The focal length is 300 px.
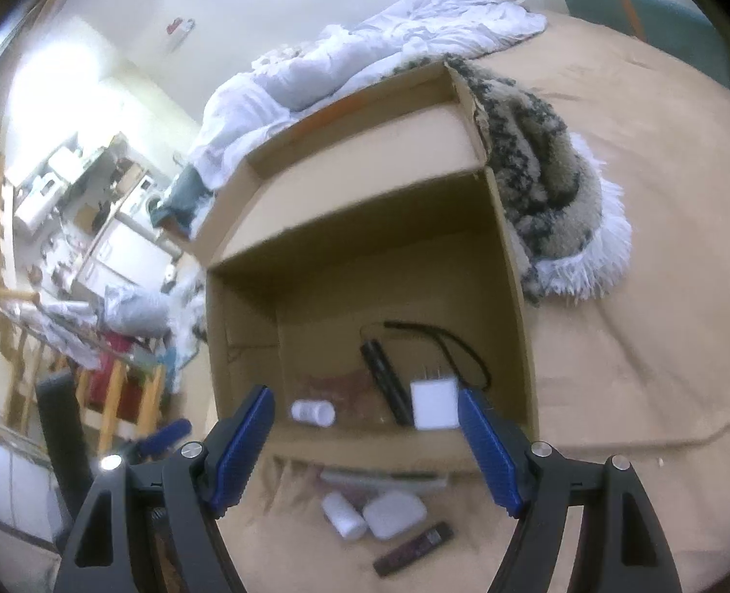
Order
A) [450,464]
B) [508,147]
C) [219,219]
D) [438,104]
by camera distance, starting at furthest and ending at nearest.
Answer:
[219,219] → [438,104] → [508,147] → [450,464]

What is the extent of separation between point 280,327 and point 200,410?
1.15 m

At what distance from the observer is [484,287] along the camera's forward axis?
0.827ft

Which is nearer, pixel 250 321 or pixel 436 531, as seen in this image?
pixel 436 531

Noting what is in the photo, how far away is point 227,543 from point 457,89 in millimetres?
611

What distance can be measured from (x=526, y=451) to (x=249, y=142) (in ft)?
2.01

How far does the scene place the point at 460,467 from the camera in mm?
154

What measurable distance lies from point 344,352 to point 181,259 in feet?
9.10

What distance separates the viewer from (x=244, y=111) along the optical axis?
1.805 ft

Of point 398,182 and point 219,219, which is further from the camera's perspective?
point 219,219

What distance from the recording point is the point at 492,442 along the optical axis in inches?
2.83

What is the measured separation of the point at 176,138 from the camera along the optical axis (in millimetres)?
2538

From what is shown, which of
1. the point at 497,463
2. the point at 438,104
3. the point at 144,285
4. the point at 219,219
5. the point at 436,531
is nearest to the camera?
the point at 497,463

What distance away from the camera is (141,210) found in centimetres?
218.9

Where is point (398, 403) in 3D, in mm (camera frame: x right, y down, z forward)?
(31, 99, 263)

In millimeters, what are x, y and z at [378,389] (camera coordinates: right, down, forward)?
(14, 92, 284)

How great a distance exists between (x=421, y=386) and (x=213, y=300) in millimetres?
225

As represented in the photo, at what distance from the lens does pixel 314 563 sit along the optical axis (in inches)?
8.56

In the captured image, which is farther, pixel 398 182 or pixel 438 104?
pixel 438 104

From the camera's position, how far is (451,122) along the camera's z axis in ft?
0.73

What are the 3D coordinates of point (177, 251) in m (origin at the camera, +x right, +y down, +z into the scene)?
(-1.802, -0.455, 2.456)

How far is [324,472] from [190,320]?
0.31 metres

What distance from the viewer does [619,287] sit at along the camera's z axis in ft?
0.68
